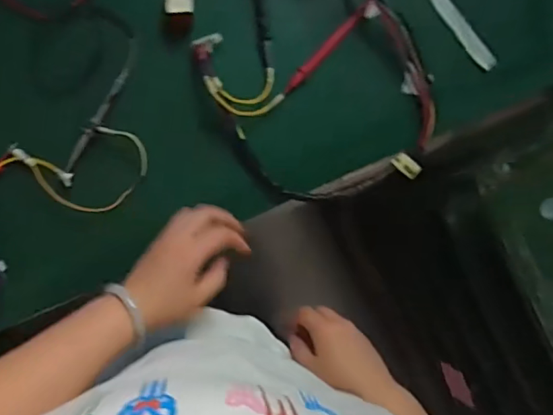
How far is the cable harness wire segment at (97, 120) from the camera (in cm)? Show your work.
Edges: (128, 68), (66, 171)
Real size ≈ 13.4 cm
Apparent size = √((128 − 66)² + (171 − 68)²) = 120 px
Focal length ≈ 520 px
Depth = focal length × real size ÷ apparent size = 520 × 13.4 ÷ 120 = 58.1 cm
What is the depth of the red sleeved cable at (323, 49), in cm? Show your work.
Edges: (284, 91), (372, 2)
Real size ≈ 13.2 cm
Apparent size = √((372 − 284)² + (91 − 2)²) = 125 px
Depth = focal length × real size ÷ apparent size = 520 × 13.2 ÷ 125 = 54.9 cm
